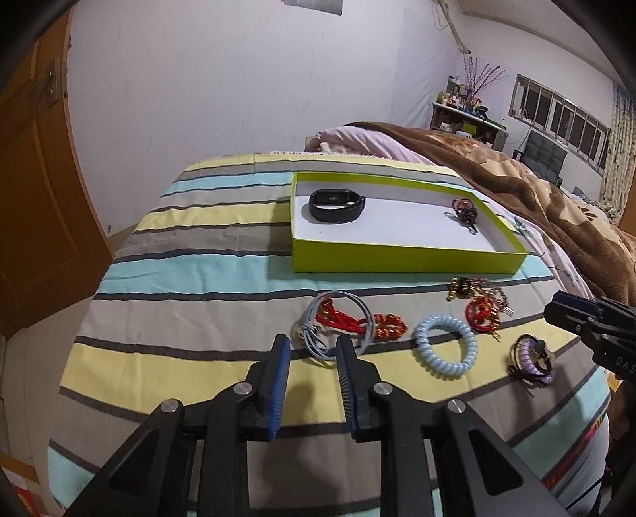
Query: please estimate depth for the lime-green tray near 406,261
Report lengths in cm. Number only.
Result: 20.5
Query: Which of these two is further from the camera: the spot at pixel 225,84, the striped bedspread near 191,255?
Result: spot at pixel 225,84
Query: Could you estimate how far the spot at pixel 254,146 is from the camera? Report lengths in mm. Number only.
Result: 1164
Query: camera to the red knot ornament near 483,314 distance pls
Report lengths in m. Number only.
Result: 0.177
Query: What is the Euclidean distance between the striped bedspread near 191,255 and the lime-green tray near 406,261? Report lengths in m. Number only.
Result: 0.201
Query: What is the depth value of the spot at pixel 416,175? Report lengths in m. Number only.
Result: 0.414
